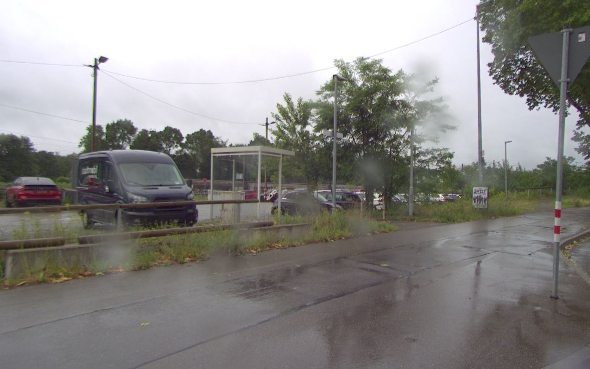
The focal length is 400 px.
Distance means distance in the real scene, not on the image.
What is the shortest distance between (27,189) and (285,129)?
11886 millimetres

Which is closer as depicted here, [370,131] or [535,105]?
[370,131]

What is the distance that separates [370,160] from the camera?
1685 cm

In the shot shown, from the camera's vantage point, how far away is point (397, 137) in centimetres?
1910

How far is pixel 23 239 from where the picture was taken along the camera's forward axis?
19.5 feet

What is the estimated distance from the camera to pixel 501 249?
8.10 metres

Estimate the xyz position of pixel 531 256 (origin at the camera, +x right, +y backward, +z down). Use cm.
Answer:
(454, -743, 132)

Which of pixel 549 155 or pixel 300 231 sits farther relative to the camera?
pixel 549 155

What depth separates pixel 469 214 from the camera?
15018 mm

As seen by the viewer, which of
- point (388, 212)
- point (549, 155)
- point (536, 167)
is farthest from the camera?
point (549, 155)

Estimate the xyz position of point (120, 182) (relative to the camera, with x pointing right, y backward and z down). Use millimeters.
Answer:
(-4628, -10862, -45)

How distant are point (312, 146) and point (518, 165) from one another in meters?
43.1

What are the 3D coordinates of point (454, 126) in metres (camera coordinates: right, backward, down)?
(7.52, -18.49, -2.62)

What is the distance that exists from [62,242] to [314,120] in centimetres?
1179

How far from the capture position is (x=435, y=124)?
1883 centimetres

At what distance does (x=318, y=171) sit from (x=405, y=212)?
392cm

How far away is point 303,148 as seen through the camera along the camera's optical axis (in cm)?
1758

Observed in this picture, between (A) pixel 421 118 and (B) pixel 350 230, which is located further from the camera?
(A) pixel 421 118

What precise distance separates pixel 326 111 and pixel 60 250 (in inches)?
469

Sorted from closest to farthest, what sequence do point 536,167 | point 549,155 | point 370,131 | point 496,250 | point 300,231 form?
point 496,250, point 300,231, point 370,131, point 536,167, point 549,155

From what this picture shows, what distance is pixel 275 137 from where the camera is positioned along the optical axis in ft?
55.2

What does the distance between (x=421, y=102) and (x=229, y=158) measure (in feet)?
25.5

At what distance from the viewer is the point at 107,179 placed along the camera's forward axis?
1168 cm
